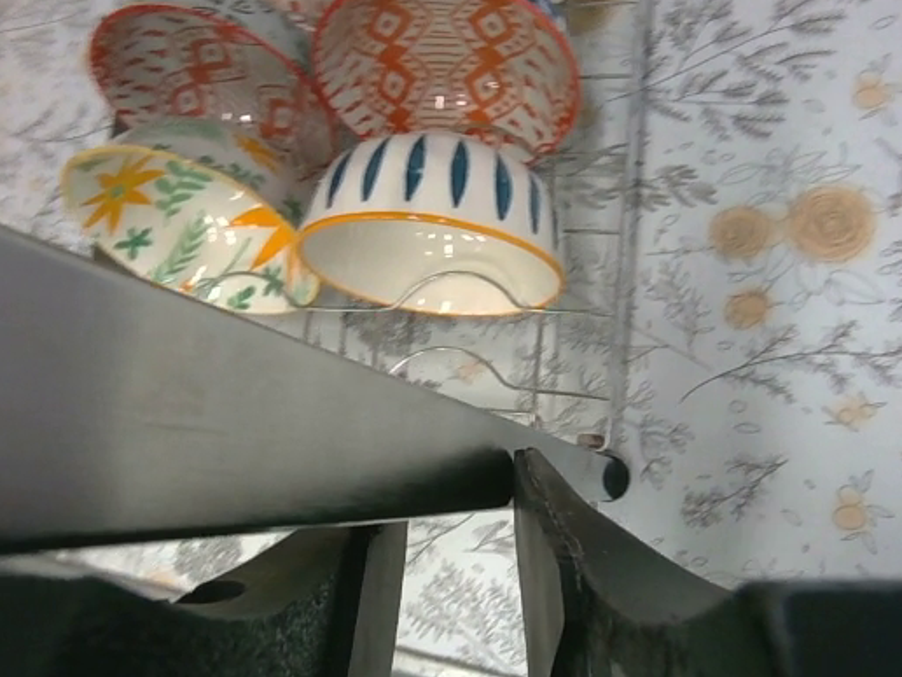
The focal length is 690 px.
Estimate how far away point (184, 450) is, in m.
0.074
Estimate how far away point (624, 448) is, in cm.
34.6
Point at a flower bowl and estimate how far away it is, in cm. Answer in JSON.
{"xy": [429, 223], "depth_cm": 24.8}
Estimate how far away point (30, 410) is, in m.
0.060
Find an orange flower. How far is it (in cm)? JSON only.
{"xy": [117, 188], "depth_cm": 29.4}
